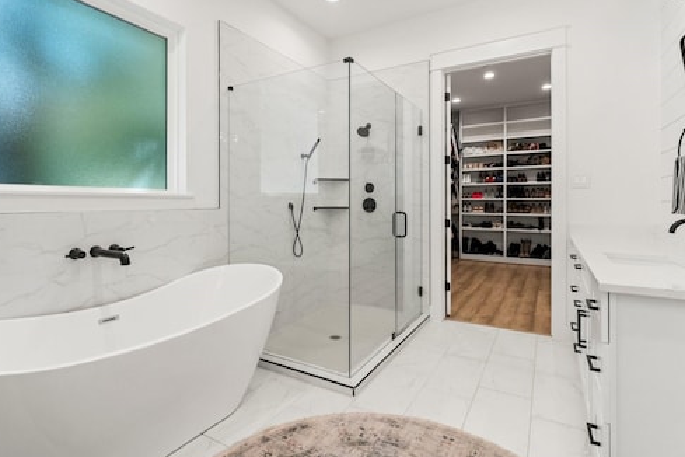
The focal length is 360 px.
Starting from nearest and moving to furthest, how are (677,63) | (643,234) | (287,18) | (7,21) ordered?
(7,21)
(677,63)
(643,234)
(287,18)

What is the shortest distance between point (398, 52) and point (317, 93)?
3.46 ft

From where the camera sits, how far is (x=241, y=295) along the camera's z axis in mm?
2395

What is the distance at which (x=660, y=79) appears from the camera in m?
2.47

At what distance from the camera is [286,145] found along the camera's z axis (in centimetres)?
296

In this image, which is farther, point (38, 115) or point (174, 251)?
point (174, 251)

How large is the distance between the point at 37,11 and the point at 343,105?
183 centimetres

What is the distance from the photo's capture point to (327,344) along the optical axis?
8.57ft

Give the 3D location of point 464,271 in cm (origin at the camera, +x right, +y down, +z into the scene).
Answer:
(190, 64, 564)

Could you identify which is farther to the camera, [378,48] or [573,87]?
[378,48]

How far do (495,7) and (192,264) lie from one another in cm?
320

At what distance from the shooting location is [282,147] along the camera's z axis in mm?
2943

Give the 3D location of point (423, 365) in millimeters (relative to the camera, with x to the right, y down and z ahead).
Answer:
(553, 921, 2507)

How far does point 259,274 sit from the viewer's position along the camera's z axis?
2389mm

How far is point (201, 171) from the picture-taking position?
7.98 ft

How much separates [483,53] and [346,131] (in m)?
1.43

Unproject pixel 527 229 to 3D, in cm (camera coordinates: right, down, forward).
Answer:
(321, -2, 625)

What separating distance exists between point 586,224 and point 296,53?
9.47 feet

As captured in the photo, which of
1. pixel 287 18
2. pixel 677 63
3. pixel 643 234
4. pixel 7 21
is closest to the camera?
pixel 7 21

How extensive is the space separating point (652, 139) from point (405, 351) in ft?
7.68

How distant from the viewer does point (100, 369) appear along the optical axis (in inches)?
47.0

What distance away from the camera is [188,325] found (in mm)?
2259

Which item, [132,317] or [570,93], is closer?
[132,317]
